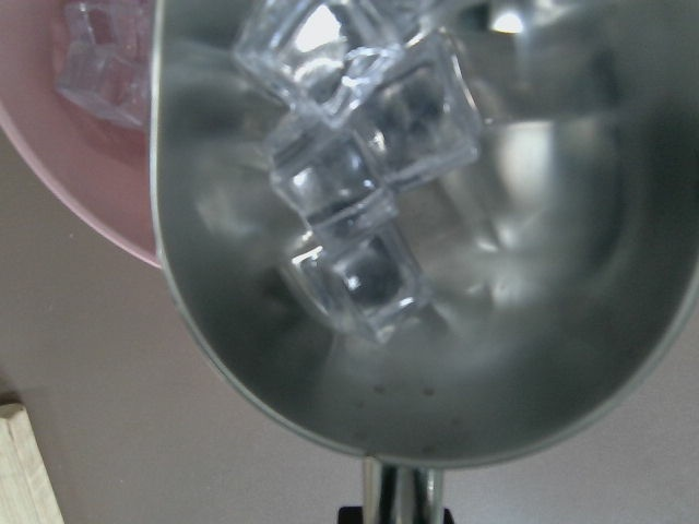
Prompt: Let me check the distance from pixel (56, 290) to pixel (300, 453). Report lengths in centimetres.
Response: 15.3 cm

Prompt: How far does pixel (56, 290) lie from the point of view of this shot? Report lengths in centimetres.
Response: 24.9 cm

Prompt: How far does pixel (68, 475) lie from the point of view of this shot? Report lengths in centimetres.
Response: 26.8 cm

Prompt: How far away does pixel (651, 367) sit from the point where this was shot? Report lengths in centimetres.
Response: 10.4 cm

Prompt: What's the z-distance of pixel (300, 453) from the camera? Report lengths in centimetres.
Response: 28.1 cm

